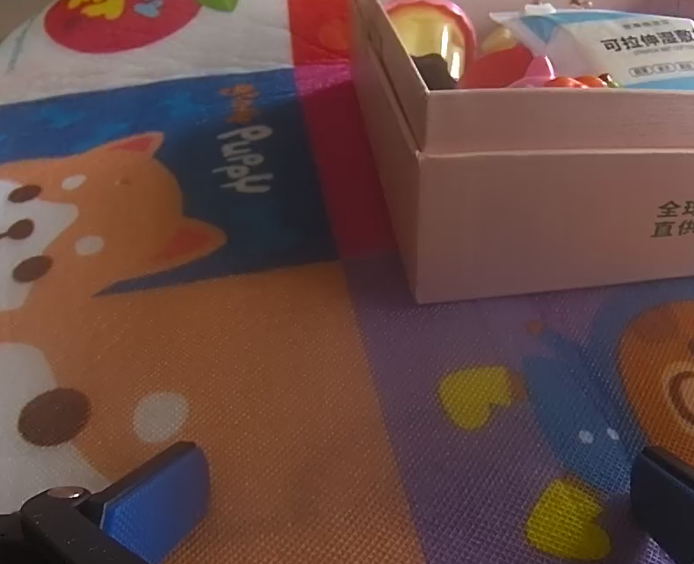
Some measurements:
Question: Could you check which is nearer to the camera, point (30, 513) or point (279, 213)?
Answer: Point (30, 513) is closest.

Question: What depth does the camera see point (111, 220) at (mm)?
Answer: Roughly 253 mm.

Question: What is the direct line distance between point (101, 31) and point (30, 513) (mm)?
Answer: I get 358 mm.

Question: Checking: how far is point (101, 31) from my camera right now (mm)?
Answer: It's roughly 372 mm from the lens.

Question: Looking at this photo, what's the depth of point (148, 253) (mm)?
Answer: It's 232 mm away.

